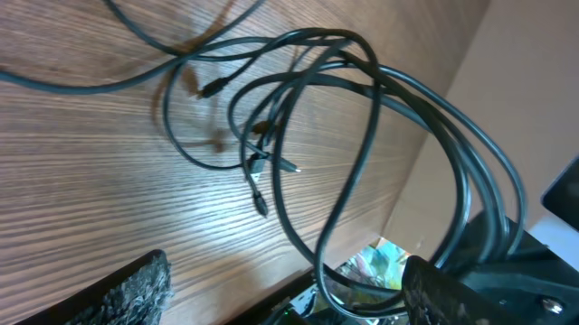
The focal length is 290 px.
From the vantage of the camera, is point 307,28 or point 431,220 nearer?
point 307,28

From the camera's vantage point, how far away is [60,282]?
19.4cm

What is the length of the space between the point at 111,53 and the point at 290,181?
237 millimetres

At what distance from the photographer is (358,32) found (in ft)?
1.083

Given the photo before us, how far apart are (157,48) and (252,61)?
77 mm

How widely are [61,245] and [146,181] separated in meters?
0.063

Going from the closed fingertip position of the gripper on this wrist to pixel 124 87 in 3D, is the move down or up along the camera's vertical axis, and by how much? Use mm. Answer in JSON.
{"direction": "up", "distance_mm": 79}

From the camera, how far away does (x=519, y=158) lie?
66.6 cm

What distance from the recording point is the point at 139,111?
0.185 metres

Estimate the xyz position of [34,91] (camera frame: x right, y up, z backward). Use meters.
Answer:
(-0.125, 0.035, -0.142)

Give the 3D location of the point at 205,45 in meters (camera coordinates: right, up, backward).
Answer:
(-0.057, 0.080, -0.199)

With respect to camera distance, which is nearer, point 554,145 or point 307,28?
point 307,28

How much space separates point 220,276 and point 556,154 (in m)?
0.735

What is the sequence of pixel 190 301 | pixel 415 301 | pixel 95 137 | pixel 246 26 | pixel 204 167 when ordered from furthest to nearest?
pixel 190 301 → pixel 204 167 → pixel 246 26 → pixel 95 137 → pixel 415 301

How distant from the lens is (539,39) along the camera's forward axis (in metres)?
0.632

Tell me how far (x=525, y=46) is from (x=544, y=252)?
68.7cm

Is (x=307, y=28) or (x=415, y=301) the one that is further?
(x=307, y=28)

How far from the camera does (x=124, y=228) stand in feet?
0.699

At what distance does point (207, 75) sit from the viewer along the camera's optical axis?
211 mm

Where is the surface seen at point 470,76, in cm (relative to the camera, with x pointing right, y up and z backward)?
(44.1, 21.3, -70.9)

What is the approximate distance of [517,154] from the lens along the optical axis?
0.667m

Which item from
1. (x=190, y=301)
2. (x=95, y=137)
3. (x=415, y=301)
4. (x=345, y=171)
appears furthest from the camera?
(x=345, y=171)

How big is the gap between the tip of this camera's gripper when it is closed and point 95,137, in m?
0.146

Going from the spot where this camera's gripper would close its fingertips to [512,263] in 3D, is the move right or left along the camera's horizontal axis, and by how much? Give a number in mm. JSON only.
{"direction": "right", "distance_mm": 114}

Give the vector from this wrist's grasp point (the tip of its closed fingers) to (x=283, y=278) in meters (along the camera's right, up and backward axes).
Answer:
(-0.009, -0.152, -0.376)

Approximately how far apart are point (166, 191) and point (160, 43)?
10.9 cm

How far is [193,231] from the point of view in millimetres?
269
